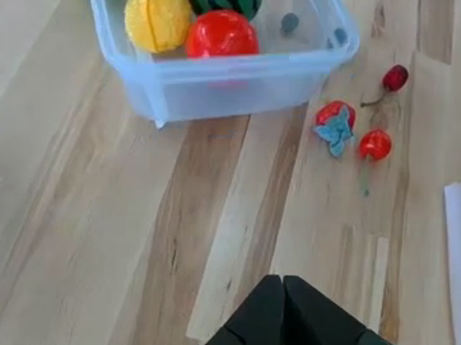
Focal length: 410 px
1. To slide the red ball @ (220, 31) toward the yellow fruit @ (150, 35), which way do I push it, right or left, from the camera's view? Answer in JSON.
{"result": "left"}
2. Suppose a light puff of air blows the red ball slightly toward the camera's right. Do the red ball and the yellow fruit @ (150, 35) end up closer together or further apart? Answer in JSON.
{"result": "further apart"}
